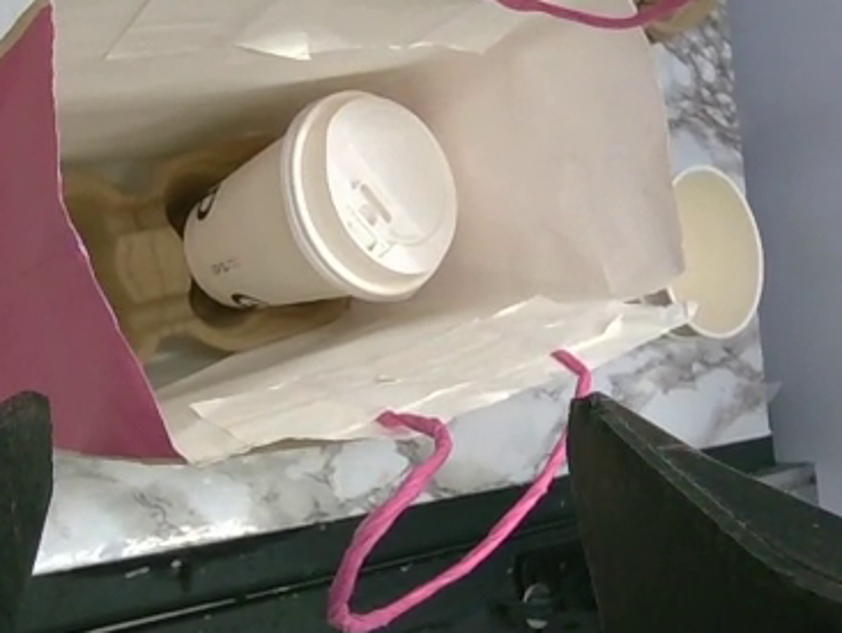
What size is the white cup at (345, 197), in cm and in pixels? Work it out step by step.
Physical size: about 12.1 cm
Edge pixels: (199, 204), (454, 192)
Apparent size = sqrt((454 - 199)^2 + (204 - 192)^2) = 255 px
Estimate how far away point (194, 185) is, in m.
0.46
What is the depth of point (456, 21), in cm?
30.6
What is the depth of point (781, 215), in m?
0.86
